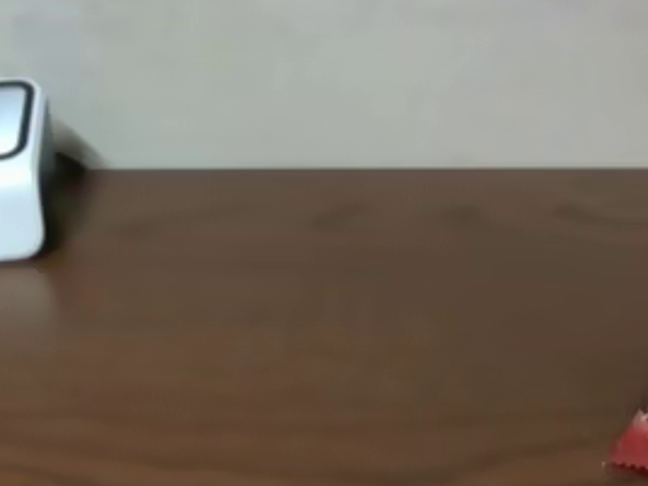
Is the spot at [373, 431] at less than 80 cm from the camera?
yep
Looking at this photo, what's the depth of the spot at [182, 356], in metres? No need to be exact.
about 0.41 m
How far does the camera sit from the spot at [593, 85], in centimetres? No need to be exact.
about 59 cm
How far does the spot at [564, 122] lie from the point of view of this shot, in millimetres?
about 607 mm
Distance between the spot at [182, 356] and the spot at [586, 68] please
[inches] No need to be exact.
about 14 in
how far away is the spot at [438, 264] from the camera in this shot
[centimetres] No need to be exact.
about 50 cm
